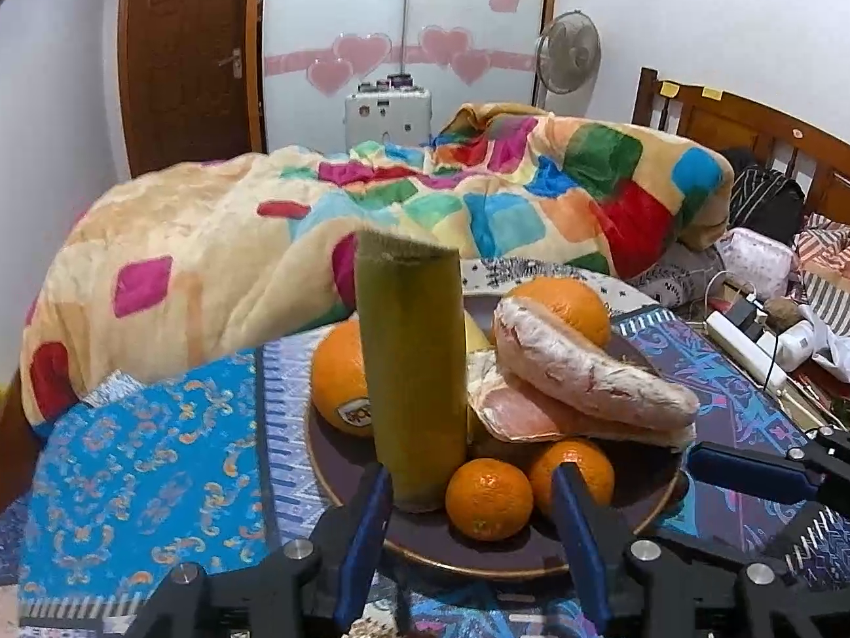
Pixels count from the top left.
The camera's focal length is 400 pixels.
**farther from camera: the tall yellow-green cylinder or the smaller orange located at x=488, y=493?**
smaller orange

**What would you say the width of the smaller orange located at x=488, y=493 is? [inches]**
1.3

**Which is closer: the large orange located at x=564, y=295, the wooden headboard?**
large orange

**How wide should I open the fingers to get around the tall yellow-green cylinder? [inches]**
1.4

